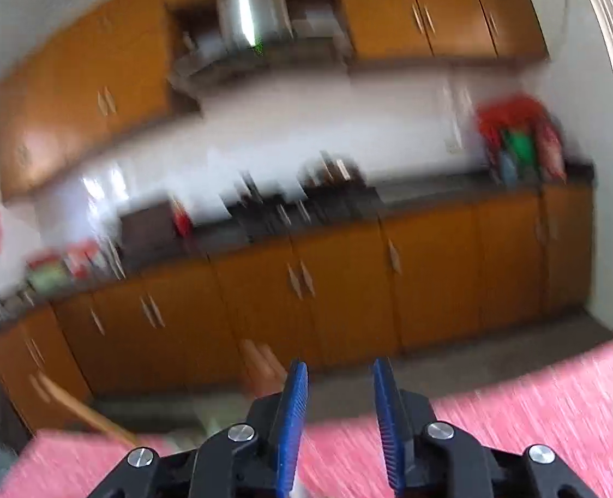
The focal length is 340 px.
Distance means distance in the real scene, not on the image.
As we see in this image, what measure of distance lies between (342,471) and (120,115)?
1929 mm

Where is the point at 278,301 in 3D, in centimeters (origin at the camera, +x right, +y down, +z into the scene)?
(-12.8, 23.4, 151.2)

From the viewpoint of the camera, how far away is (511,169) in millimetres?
1567

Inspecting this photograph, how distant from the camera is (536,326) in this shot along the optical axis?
150.6cm

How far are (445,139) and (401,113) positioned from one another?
1.031 ft

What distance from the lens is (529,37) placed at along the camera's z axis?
1309mm

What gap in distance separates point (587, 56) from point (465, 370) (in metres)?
1.73

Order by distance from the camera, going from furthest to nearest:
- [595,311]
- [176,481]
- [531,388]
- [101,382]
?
1. [101,382]
2. [595,311]
3. [531,388]
4. [176,481]

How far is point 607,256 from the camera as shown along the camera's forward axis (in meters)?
1.24

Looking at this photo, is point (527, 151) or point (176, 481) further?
point (527, 151)

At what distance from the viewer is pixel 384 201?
1588 millimetres

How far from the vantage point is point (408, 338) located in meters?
1.52

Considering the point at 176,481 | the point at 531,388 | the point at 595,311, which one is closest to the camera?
the point at 176,481

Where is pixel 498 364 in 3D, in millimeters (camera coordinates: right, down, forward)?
(895, 530, 1330)

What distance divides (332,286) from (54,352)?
1.70 m

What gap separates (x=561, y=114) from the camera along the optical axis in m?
1.41

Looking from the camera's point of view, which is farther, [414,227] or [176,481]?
[414,227]

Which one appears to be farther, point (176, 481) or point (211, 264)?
point (211, 264)

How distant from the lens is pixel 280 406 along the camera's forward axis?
0.292 feet

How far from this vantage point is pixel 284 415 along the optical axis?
8.4cm

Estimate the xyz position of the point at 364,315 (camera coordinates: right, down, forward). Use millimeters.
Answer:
(261, 302, 1502)

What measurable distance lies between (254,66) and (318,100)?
0.45 meters

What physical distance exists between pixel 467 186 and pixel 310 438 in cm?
155.1
